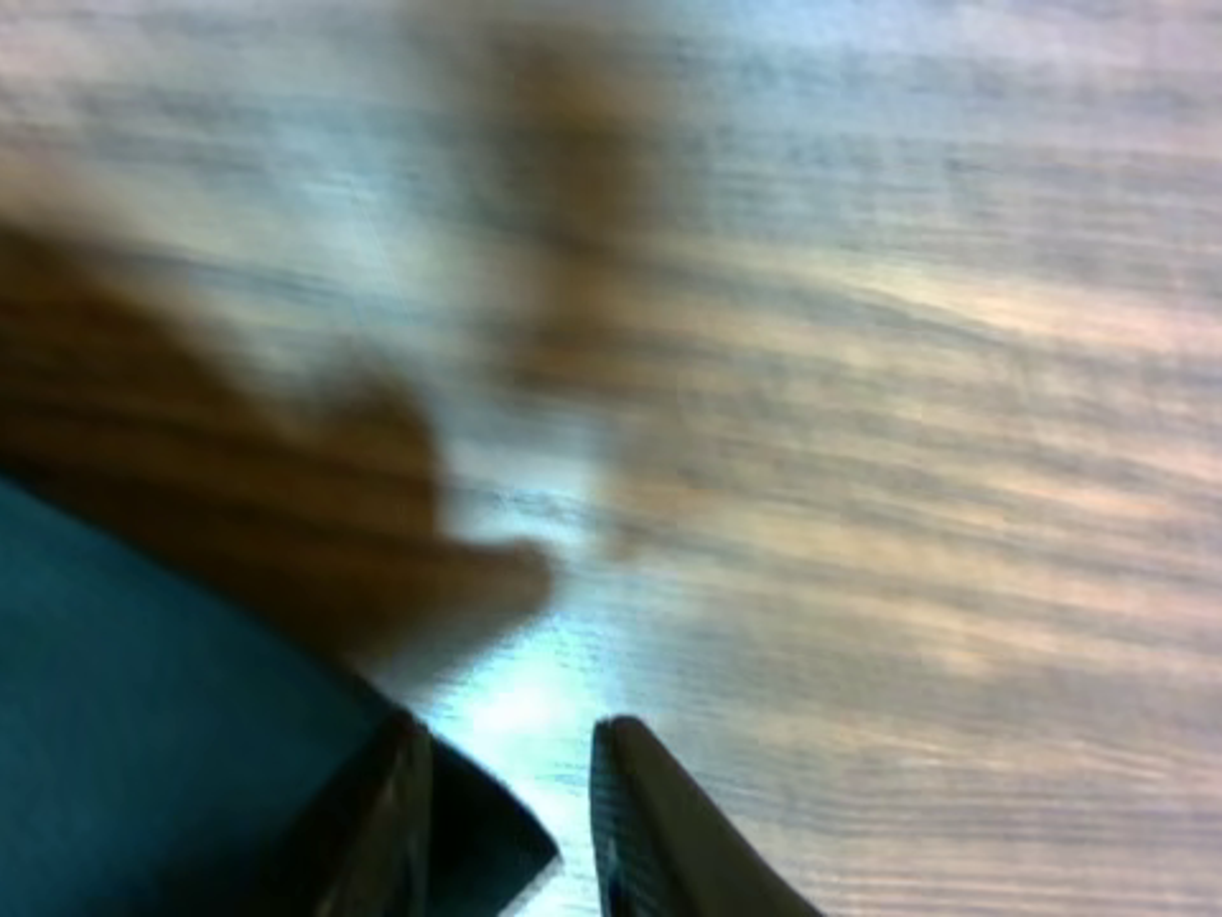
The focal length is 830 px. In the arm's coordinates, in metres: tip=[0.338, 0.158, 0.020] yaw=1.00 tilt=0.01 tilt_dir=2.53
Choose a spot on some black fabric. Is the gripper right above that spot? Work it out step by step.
Black fabric: at (14, 734)
Going straight down, the gripper lands at: (507, 624)
Gap right in the picture ≈ -0.067 m
Gap up in the picture ≈ -0.010 m
Picture right, in the arm's axes = (cos(yaw), sin(yaw)) = (cos(1.00), sin(1.00)) = (0.540, 0.841)
Picture up, in the arm's axes = (-sin(yaw), cos(yaw)) = (-0.841, 0.540)
Move = gap right · picture right + gap up · picture up = -0.067 · (0.540, 0.841) + (-0.010) · (-0.841, 0.540) = (-0.028, -0.062) m
New position = tip + move = (0.338, 0.158) + (-0.028, -0.062) = (0.310, 0.096) m
Length of the move = √((-0.028)² + (-0.062)²) = 0.068 m
Lined up (within 0.02 m)? 0.068 ≥ 0.02, so no
